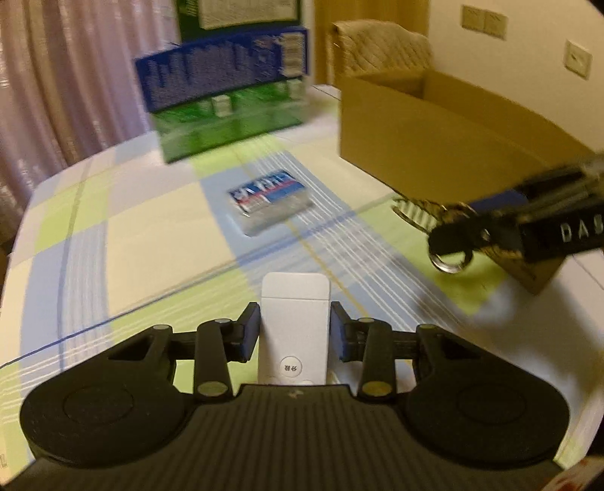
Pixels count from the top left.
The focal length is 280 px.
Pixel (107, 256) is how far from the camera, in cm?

28.2

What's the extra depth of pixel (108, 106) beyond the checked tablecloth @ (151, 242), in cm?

70.1

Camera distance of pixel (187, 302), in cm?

24.1

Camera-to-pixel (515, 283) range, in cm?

23.1

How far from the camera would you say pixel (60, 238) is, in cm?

30.5

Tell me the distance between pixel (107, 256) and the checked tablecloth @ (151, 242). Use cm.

6.3

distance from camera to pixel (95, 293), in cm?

24.4

